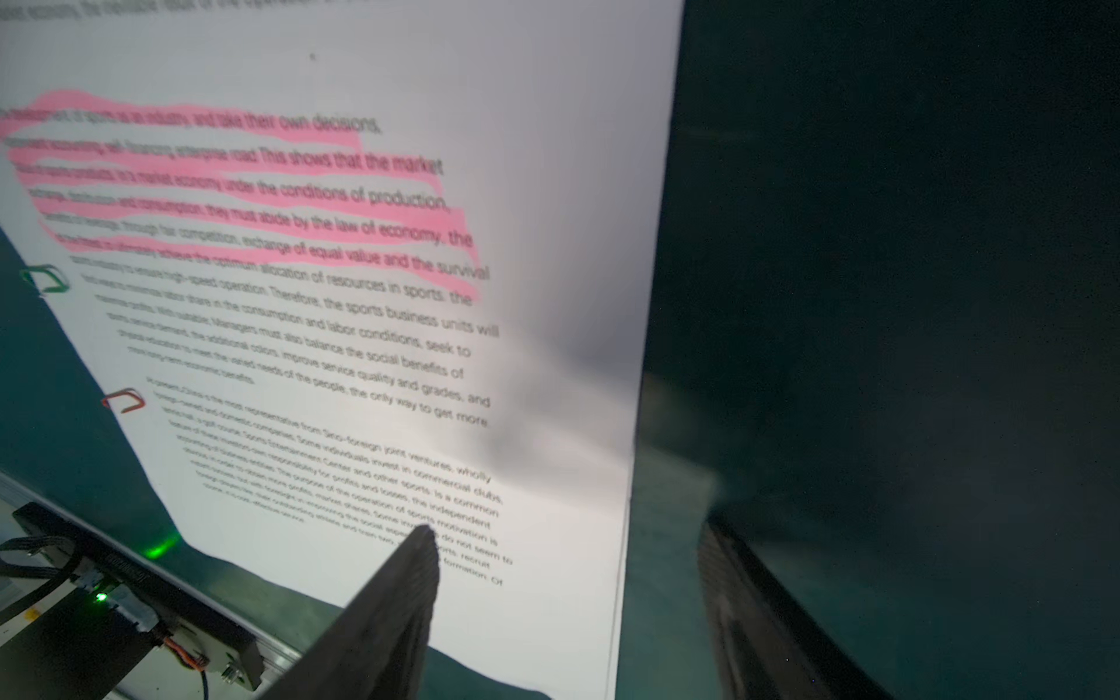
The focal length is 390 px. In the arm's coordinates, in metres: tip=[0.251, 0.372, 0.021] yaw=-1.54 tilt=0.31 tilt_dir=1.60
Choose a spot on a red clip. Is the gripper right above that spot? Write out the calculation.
Red clip: pixel (126, 392)
Where the gripper would land: (577, 510)
Offset right in the image ~ -0.186 m
Offset up in the image ~ -0.004 m
Image right, in the arm's axes = (cos(yaw), sin(yaw)) = (cos(-1.54), sin(-1.54)) = (0.031, -1.000)
Image up, in the arm's axes = (-sin(yaw), cos(yaw)) = (1.000, 0.031)
Move = offset right * image right + offset up * image up = -0.186 * (0.031, -1.000) + (-0.004) * (1.000, 0.031) = (-0.010, 0.186) m
Goal = tip + move = (0.251, 0.372) + (-0.010, 0.186) = (0.241, 0.558) m
Distance to move = sqrt((-0.010)**2 + 0.186**2) = 0.186 m
Lined up (within 0.02 m)? 0.186 >= 0.02, so no
